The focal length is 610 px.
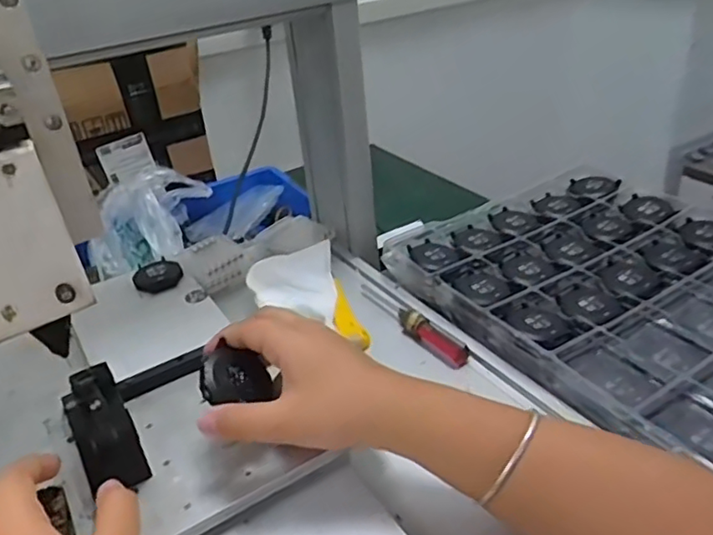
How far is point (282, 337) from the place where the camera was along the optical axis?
0.370 m

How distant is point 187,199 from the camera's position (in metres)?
0.979

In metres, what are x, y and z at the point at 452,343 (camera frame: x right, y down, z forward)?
(0.080, 0.064, 0.508)

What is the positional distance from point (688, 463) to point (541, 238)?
34.8cm

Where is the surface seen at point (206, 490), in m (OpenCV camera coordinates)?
(-0.090, 0.134, 0.365)

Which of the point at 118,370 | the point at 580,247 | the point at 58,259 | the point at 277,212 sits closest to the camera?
the point at 58,259

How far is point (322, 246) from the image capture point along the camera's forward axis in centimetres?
63.8

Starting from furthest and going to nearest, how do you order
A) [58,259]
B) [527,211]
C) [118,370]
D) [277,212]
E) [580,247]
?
1. [277,212]
2. [527,211]
3. [580,247]
4. [118,370]
5. [58,259]

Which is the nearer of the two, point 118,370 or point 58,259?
point 58,259

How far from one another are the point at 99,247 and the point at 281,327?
536mm

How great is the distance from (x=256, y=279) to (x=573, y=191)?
35.8 cm

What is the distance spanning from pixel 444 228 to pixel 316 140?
6.48 inches

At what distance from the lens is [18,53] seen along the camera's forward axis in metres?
0.342

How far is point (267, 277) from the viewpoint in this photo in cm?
58.9

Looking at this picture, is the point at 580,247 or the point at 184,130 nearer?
the point at 580,247

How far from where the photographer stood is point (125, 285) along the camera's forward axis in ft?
1.969

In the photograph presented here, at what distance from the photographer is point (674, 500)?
29.3 centimetres

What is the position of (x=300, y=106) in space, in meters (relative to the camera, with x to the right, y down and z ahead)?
(-0.060, -0.171, 0.649)

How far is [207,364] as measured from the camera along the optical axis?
1.224 ft

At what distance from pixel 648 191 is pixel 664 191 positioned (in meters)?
0.047

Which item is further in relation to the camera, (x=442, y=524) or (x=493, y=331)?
(x=493, y=331)

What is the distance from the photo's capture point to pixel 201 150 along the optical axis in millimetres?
978

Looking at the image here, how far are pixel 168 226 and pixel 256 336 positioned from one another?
1.797 feet
